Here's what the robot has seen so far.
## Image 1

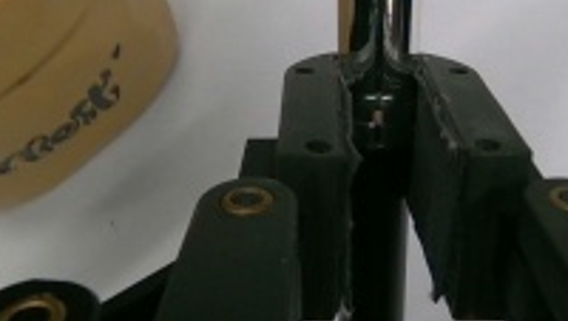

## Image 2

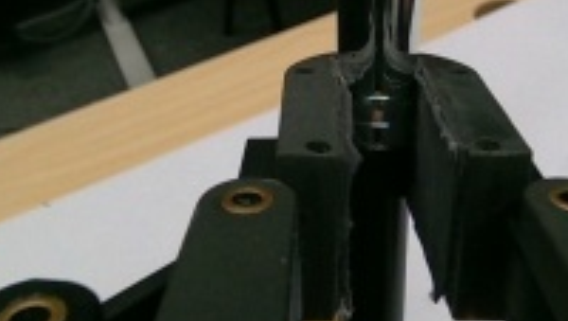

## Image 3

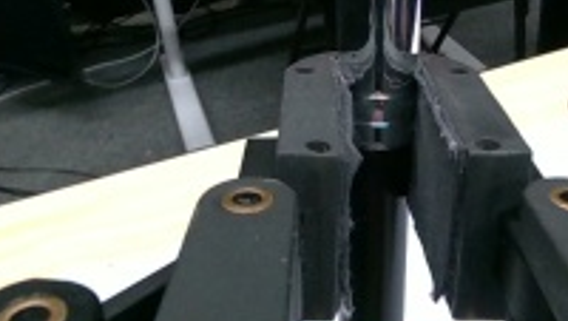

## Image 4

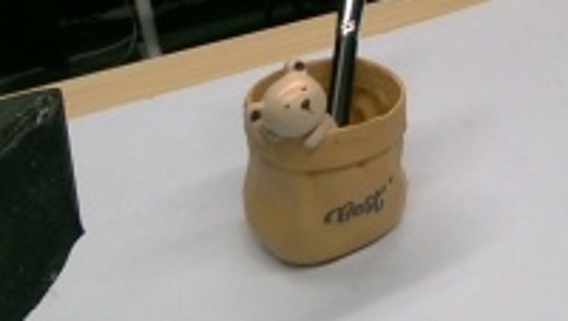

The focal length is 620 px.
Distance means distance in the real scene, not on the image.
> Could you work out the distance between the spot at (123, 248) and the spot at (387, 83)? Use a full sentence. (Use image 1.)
A string stretched from the spot at (123, 248) to the spot at (387, 83) would measure 10.2 centimetres.
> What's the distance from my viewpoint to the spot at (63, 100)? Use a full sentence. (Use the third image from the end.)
The depth of the spot at (63, 100) is 143.9 centimetres.
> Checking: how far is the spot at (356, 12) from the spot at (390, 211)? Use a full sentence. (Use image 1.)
The direct distance between the spot at (356, 12) and the spot at (390, 211) works out to 3.0 centimetres.
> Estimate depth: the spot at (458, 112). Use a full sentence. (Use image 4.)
From the lens, the spot at (458, 112) is about 39.7 centimetres away.
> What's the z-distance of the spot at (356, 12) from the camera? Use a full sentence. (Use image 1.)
From the lens, the spot at (356, 12) is about 8.5 centimetres away.
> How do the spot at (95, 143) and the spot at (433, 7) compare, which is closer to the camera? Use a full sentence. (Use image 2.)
Of the spot at (95, 143) and the spot at (433, 7), nearest the camera position is the spot at (95, 143).
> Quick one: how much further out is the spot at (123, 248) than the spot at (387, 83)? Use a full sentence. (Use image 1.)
The range offset of the spot at (123, 248) beyond the spot at (387, 83) is 7.8 centimetres.
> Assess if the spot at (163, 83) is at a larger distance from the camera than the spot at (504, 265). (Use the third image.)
yep
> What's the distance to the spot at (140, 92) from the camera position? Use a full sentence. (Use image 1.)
The camera is separated from the spot at (140, 92) by 15.8 centimetres.
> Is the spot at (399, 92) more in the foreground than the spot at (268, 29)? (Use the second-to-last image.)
yep
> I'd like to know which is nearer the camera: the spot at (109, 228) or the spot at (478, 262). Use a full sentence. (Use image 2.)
In the comparison between the spot at (109, 228) and the spot at (478, 262), the closer to the camera is the spot at (478, 262).
